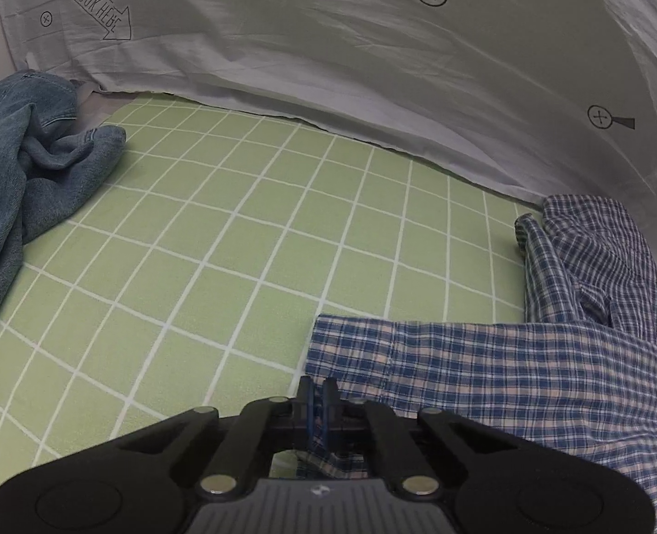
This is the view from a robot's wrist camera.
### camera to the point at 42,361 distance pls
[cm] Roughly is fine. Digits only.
14

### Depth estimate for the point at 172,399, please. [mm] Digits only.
146

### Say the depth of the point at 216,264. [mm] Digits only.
200

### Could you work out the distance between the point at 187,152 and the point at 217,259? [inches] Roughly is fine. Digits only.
5

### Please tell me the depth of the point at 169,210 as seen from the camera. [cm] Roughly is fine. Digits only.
22

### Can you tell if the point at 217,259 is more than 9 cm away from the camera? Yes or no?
Yes.

